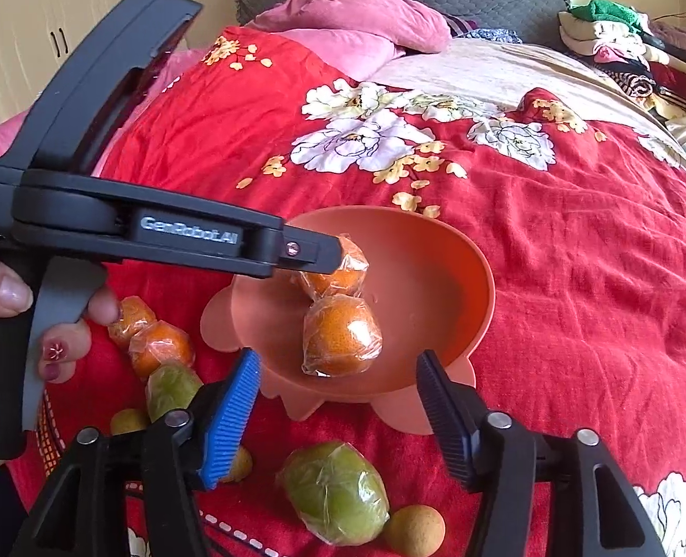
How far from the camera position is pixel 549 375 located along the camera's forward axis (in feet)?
0.435

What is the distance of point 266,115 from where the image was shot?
15.76 inches

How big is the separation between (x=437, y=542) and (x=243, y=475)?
3.81 inches

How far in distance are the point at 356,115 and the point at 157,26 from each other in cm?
37.3

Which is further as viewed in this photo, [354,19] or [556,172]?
[354,19]

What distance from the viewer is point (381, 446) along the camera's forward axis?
0.453 feet

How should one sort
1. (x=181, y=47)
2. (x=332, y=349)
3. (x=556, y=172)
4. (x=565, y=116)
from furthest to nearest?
(x=181, y=47)
(x=565, y=116)
(x=556, y=172)
(x=332, y=349)

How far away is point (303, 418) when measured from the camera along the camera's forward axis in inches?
5.38

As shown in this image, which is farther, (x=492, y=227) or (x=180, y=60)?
(x=180, y=60)

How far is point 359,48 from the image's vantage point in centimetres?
56.4

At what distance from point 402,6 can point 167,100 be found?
0.770m

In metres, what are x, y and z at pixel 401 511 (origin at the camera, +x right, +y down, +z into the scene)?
(0.025, 0.099, 0.109)

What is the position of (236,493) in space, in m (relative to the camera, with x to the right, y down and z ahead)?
(-0.053, 0.108, 0.130)

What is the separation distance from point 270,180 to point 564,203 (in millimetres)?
266

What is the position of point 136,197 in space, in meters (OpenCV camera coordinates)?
(-0.053, -0.021, 0.069)

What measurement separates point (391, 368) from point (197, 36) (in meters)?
3.010

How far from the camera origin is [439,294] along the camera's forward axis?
0.185 metres

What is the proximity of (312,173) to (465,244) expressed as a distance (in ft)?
0.554

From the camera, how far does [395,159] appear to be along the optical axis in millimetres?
291

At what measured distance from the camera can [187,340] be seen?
0.620ft

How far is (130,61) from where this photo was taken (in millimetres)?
69

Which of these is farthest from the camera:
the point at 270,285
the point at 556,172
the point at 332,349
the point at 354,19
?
the point at 354,19
